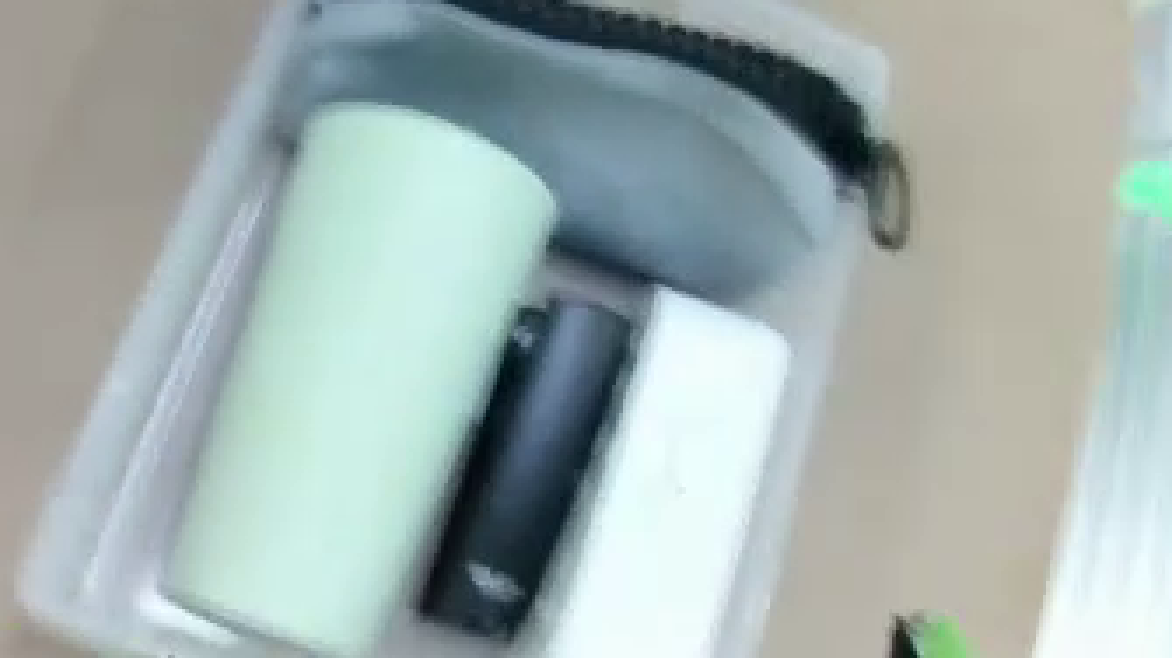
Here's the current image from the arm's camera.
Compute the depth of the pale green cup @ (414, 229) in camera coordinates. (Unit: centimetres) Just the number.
38.1
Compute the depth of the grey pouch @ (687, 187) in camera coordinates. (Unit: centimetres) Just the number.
42.4
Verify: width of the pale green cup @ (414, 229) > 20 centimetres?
No.
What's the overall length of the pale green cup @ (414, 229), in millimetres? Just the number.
162
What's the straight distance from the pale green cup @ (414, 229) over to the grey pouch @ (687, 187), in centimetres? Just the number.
10.3
